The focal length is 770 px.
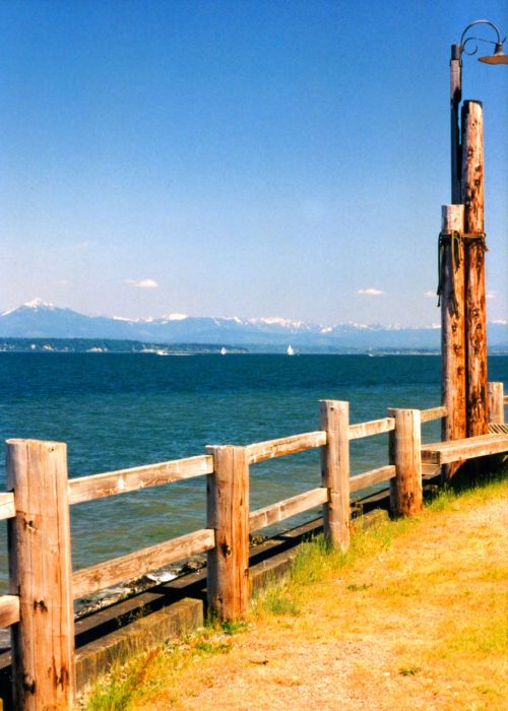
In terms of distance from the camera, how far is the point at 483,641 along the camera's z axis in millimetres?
5367

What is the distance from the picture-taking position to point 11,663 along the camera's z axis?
4.57 m

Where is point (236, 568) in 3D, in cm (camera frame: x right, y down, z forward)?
(-14, 168, 608)

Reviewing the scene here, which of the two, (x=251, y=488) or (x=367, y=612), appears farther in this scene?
(x=251, y=488)

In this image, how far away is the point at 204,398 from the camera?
62.7m

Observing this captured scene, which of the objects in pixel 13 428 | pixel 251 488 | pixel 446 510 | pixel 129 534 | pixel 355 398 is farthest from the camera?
pixel 355 398

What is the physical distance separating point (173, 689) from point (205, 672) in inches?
12.2

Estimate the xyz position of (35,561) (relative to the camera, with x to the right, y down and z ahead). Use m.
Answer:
(-1.24, 1.17, 4.38)

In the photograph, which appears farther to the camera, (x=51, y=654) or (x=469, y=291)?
(x=469, y=291)

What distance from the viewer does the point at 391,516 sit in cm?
934

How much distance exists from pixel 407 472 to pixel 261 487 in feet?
29.8

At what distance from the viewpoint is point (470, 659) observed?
5105 mm

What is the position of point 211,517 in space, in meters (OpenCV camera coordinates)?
(-0.33, 1.26, 5.98)

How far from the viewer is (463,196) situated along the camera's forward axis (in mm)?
10625

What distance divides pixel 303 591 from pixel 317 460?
51.1 ft

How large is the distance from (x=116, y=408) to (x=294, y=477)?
1349 inches

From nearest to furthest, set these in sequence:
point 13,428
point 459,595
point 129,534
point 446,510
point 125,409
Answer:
point 459,595 → point 446,510 → point 129,534 → point 13,428 → point 125,409

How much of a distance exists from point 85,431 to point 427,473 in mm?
29314

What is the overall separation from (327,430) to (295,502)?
0.87 m

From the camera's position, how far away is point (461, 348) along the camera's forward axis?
34.9 feet

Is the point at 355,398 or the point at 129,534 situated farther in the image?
the point at 355,398

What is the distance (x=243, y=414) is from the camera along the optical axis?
151 ft

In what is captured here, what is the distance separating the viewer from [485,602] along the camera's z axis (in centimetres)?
625
